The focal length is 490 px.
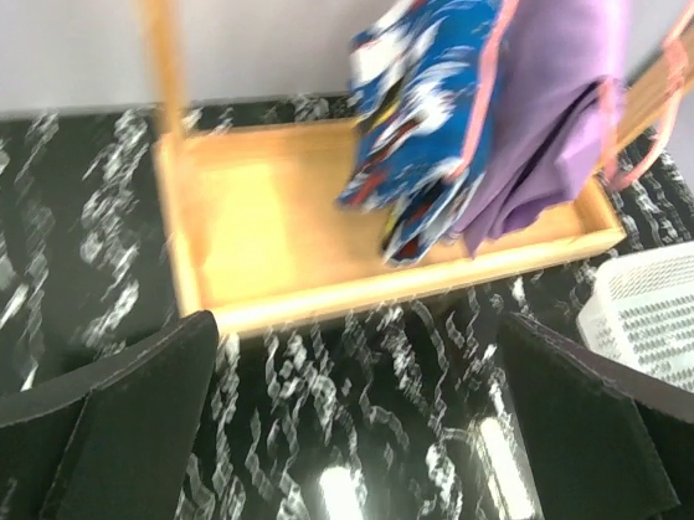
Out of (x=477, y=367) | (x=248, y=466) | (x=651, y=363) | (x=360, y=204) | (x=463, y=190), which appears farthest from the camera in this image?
(x=651, y=363)

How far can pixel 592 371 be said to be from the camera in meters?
0.094

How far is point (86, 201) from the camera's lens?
570 millimetres

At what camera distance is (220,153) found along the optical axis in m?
0.604

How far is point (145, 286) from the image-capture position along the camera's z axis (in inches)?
21.39

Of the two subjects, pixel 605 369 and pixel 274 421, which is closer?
pixel 605 369

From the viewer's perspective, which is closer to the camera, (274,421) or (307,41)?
(274,421)

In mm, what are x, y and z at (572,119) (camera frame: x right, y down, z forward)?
(150, -93, 315)

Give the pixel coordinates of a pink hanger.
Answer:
[487, 70]

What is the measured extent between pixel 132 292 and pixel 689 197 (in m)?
0.843

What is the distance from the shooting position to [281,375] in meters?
0.531

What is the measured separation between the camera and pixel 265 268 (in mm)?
572

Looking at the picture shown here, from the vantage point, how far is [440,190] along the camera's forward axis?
35.3 centimetres

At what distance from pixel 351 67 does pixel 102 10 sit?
0.310 metres

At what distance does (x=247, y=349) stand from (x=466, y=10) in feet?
1.281

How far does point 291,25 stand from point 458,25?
0.326m

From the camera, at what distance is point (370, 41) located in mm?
463

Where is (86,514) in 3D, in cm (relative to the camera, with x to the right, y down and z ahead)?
(-4.3, 4.2, 8.1)
